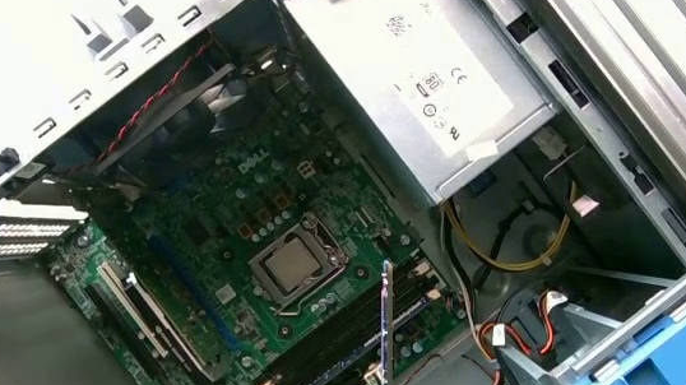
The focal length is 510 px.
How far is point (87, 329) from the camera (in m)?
0.392
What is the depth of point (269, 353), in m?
0.396
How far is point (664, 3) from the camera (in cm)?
41.4
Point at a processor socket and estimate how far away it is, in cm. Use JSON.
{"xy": [305, 258], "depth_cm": 39.2}
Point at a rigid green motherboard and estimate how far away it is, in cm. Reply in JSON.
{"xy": [226, 283], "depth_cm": 39.7}
